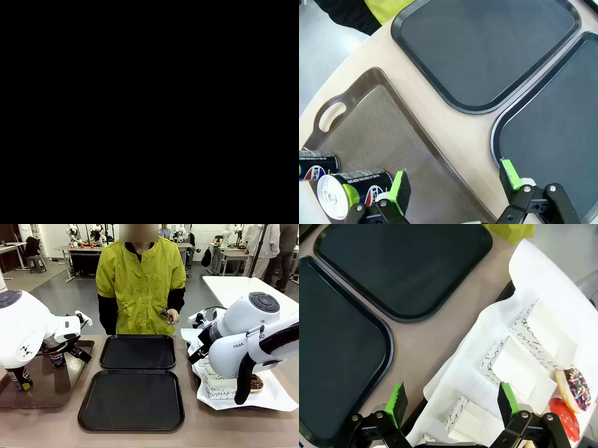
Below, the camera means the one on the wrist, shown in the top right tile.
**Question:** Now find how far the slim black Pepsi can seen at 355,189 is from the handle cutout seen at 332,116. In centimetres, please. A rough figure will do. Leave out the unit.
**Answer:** 20

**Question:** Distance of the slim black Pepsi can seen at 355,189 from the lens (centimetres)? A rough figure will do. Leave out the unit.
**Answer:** 15

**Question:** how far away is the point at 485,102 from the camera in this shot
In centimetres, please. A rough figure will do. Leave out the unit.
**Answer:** 24

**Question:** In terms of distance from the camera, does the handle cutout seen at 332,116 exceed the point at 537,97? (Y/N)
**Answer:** Y

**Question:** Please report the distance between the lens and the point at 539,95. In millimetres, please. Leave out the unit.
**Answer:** 232

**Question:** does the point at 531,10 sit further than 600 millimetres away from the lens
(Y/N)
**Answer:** N

